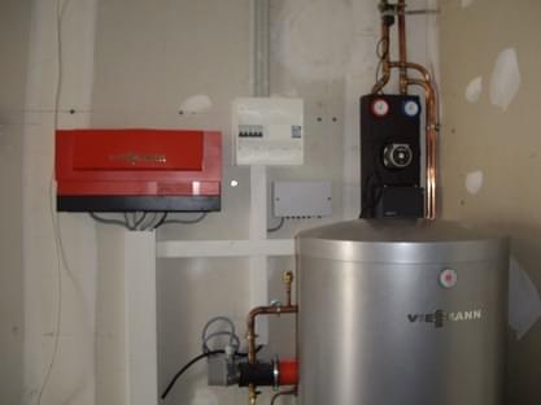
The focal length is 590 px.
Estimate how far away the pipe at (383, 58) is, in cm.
221.4
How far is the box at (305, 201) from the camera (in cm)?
226.1
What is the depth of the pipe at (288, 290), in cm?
221.3
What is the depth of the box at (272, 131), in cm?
221.2
